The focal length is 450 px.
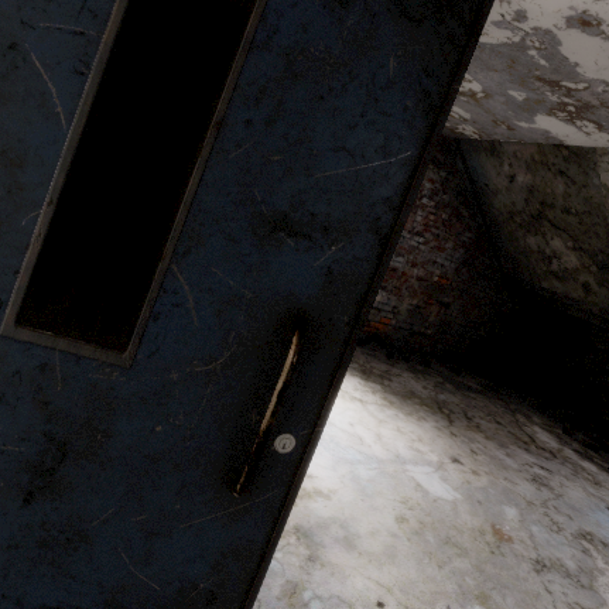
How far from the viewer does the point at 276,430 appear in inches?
44.2

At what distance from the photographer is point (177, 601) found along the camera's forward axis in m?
1.21

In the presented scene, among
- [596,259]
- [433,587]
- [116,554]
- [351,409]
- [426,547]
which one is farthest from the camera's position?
[596,259]

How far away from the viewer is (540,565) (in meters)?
2.82

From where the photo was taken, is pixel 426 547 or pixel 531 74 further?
pixel 531 74

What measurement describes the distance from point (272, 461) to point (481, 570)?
6.97 ft

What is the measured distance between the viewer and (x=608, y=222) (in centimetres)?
470

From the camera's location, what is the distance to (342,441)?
350 centimetres

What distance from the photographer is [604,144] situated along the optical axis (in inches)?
159

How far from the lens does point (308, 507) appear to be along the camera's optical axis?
2641mm

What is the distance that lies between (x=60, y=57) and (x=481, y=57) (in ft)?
11.5

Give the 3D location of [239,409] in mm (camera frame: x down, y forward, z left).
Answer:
(231, 1099, 140)

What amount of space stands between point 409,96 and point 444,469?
3315 mm

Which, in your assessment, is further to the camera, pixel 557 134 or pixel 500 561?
pixel 557 134

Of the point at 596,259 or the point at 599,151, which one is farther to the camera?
the point at 596,259

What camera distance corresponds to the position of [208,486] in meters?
1.14

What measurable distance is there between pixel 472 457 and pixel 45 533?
3671 millimetres

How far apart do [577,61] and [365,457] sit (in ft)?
10.6

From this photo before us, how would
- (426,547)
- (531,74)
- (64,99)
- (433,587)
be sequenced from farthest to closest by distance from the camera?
(531,74) → (426,547) → (433,587) → (64,99)

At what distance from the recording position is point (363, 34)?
0.91 m

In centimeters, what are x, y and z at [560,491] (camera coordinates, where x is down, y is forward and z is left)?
(165, 399, -230)

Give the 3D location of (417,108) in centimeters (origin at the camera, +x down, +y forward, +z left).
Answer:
(-45, 96, -26)

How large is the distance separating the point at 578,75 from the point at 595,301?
3947 mm
